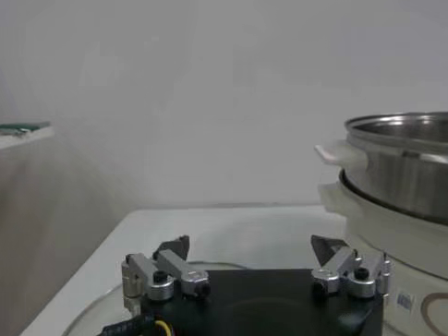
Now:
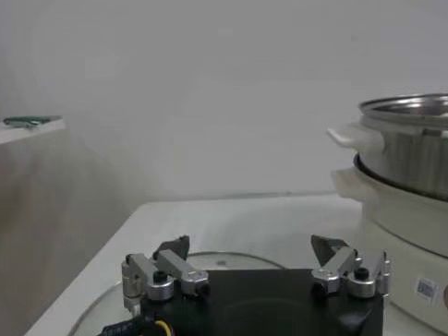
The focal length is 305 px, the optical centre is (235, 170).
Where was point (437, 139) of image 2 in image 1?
[416, 161]
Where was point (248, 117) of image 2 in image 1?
[239, 128]
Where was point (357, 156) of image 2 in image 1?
[343, 172]
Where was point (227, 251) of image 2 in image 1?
[215, 261]
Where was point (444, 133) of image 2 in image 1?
[422, 156]
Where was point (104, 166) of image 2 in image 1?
[94, 173]
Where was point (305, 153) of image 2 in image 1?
[293, 164]
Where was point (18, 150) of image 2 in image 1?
[5, 155]
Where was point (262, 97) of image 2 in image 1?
[252, 109]
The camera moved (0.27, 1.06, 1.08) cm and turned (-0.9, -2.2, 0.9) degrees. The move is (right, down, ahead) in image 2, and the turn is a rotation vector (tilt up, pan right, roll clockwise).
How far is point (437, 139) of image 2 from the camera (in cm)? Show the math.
Match in image 1: (416, 161)
Lens distortion: small
Without the rotation = (416, 161) rotated by (0.9, 2.2, -0.9) degrees = (432, 153)
Disparity in y = 153 − 139 = 14 px
Pixels from centre = 153 − 170 = -17 px
Depth = (focal length × move down − pixels from centre × move ahead) ÷ disparity = (305 × 1.06 − (-17) × 1.08) ÷ 14 = (323.3 − (-18.36)) ÷ 14 = 341.66 ÷ 14 = 24.4 cm
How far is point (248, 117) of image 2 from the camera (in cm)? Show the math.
Match in image 1: (239, 128)
Lens distortion: small
Without the rotation = (239, 128) rotated by (0.9, 2.2, -0.9) degrees = (250, 123)
Disparity in y = 123 − 117 = 6 px, too small to triangulate
Estimated depth ≈ 65.0 cm
